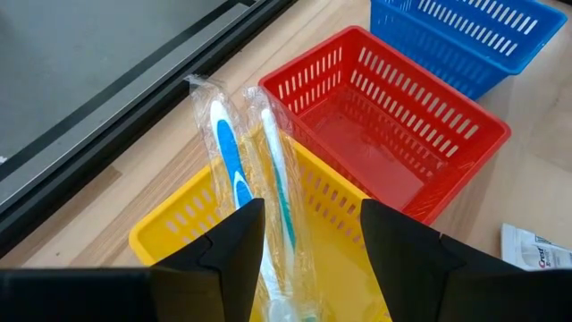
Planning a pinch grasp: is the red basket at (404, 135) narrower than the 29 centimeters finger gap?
yes

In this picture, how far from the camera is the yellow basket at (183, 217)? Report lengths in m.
approx. 0.186 meters

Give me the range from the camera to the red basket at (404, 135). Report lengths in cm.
approx. 26.4 centimeters

